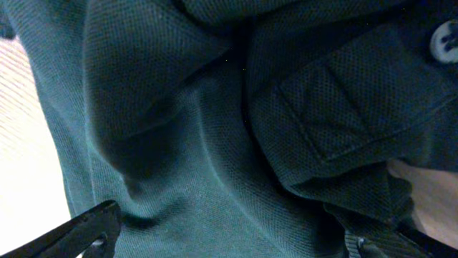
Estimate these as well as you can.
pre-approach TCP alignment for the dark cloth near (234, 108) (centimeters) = 0 to the right; 4 up
